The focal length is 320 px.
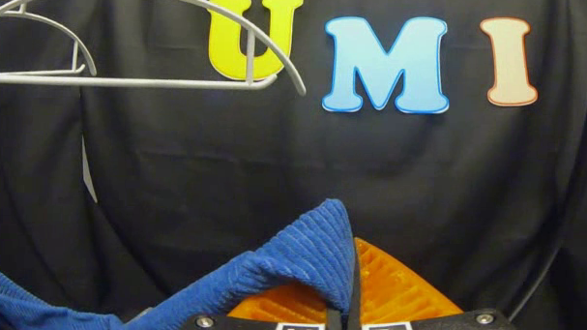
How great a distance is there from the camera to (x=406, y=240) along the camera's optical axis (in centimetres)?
92.7

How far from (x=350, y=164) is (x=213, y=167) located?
430mm

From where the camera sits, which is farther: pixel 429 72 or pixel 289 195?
pixel 289 195

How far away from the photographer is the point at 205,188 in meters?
0.994

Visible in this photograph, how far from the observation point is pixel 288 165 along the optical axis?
950mm

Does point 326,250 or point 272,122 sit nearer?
point 326,250

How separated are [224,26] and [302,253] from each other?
1003 millimetres

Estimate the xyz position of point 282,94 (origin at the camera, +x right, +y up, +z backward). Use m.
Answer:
(-0.035, 0.241, -0.924)

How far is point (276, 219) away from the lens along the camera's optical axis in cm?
98.0

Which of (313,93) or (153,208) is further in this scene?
(153,208)

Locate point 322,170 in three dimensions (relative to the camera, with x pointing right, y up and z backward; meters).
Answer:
(0.086, -0.021, -0.932)

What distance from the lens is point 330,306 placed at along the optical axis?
100mm

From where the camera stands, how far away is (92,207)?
103.4 centimetres

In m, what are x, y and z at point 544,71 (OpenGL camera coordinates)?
(0.797, 0.296, -0.710)

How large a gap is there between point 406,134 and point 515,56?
0.448 m

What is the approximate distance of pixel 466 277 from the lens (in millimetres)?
974

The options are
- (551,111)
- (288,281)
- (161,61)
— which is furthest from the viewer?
(161,61)

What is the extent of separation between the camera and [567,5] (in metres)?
0.593

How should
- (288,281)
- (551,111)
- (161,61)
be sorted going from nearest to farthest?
(288,281), (551,111), (161,61)

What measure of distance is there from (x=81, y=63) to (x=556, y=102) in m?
1.666

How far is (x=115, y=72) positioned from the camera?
3.076ft

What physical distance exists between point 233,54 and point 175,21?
0.900ft

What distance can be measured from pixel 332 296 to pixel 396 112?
836 millimetres
